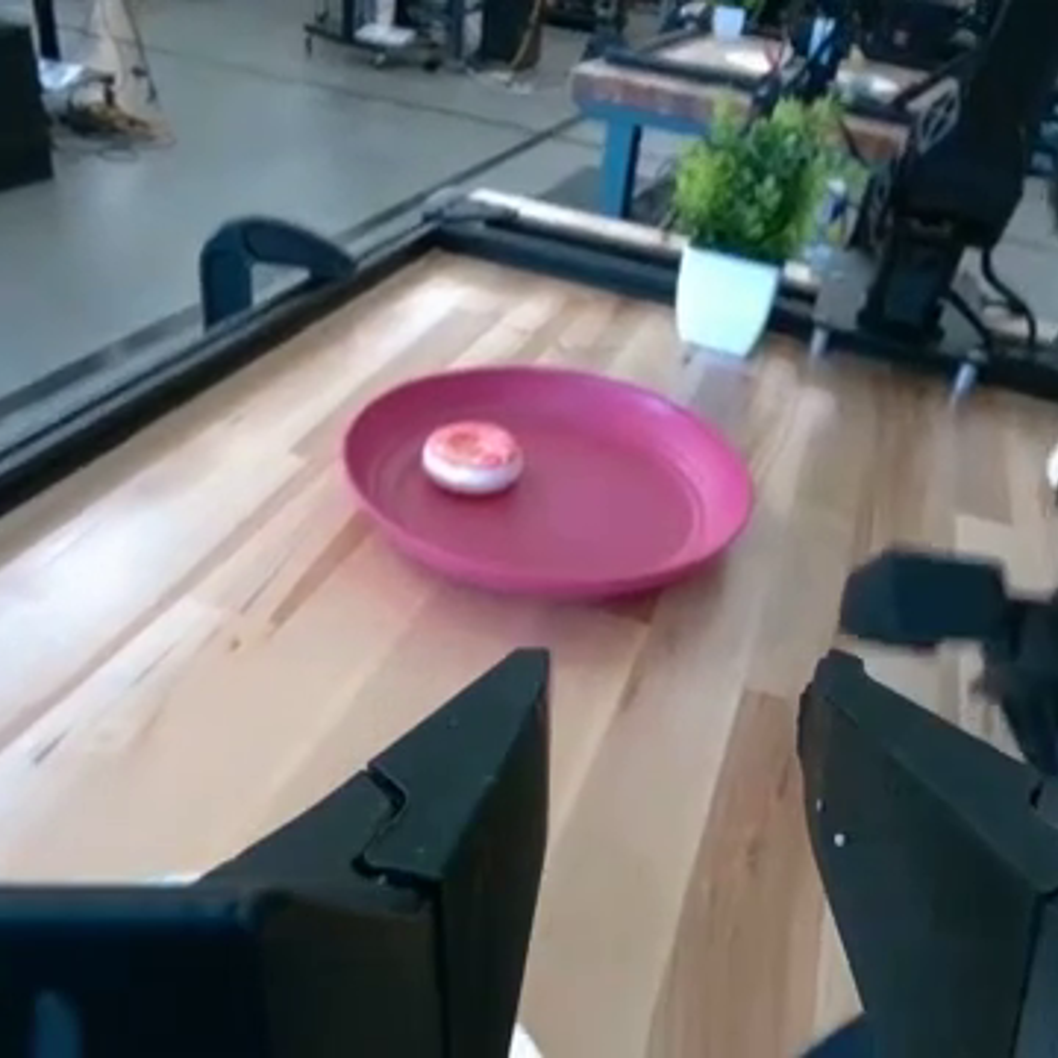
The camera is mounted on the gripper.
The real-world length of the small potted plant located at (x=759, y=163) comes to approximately 0.153 metres.
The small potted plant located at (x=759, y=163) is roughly 0.092 metres across.
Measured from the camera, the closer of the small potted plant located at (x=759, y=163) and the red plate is the red plate.
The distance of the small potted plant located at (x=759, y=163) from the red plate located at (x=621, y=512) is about 0.286 metres.
